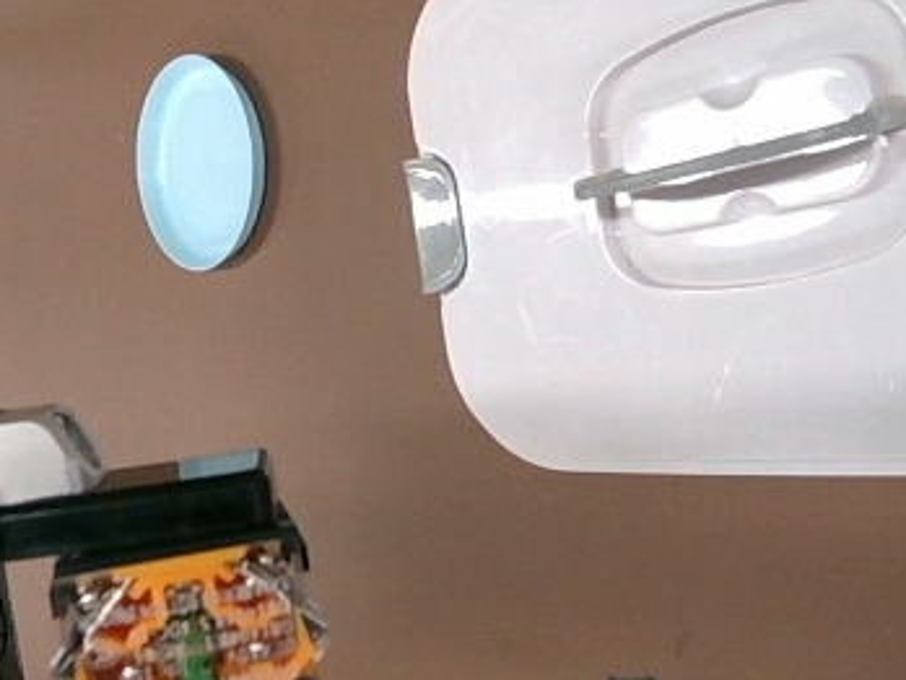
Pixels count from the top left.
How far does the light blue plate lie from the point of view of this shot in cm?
85.7
